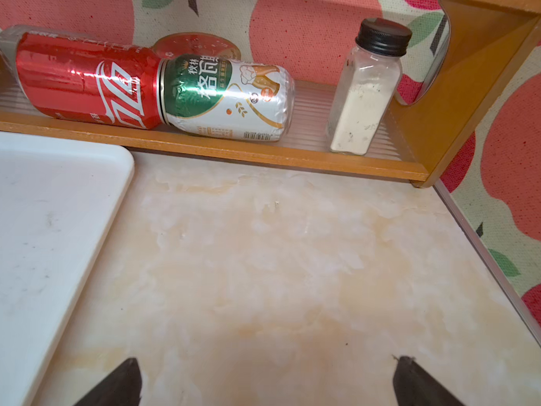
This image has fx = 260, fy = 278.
I'm teleoperating. How do I nudge the gripper in its own frame to get to the red can, in metres? left: 0.156 m, up: 0.092 m and forward: 0.187 m
